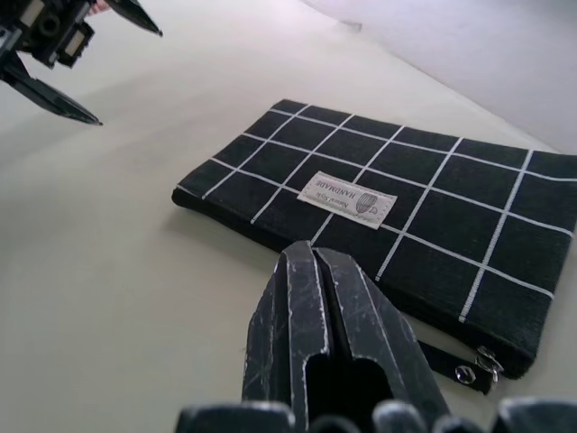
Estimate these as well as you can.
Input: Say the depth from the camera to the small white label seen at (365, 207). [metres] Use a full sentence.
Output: The depth at the small white label seen at (365, 207) is 0.199 metres.
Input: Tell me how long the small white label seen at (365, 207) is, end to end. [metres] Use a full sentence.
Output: The length of the small white label seen at (365, 207) is about 0.052 metres.
